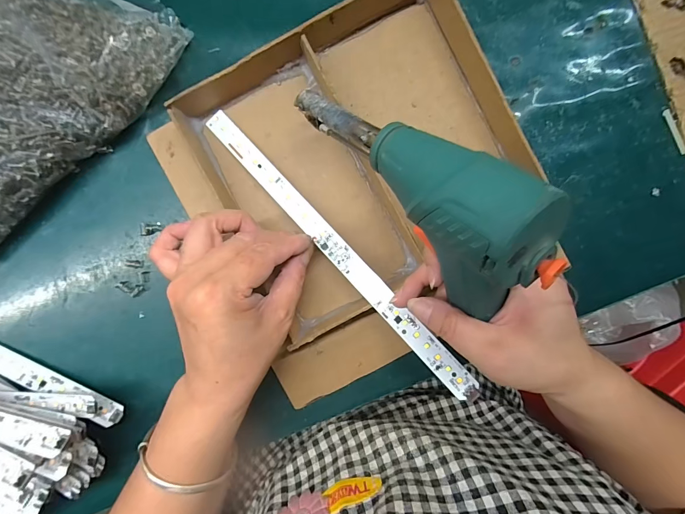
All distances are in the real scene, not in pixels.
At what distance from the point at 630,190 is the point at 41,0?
48.0 centimetres

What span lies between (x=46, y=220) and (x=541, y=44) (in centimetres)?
43.6

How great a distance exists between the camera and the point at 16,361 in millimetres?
282

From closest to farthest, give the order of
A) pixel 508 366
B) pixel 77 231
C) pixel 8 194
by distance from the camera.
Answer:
pixel 508 366
pixel 8 194
pixel 77 231

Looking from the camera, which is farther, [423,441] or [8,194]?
[8,194]

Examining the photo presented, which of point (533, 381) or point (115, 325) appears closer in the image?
point (533, 381)

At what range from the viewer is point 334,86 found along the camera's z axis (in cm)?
27.9

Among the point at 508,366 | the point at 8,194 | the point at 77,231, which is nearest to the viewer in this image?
the point at 508,366

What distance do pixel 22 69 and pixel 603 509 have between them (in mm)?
450

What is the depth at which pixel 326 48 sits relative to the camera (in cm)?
27.8

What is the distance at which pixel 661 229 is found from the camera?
0.281 m

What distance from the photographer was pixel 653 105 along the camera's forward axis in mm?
278

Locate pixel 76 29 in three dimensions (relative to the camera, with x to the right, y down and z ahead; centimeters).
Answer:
(-20.1, -17.2, 26.0)

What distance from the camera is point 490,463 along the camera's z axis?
0.672ft

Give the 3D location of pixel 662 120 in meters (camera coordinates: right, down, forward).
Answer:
(0.261, -0.111, 0.280)

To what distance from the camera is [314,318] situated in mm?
282

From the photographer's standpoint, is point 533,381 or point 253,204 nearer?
point 533,381

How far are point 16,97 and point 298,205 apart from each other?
20.7 cm

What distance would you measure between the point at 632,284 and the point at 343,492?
0.278 m

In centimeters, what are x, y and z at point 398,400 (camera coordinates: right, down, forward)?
(4.9, 12.5, 30.0)

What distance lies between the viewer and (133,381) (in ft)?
0.939

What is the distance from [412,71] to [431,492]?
297 millimetres

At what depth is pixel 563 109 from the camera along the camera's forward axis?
0.919 feet
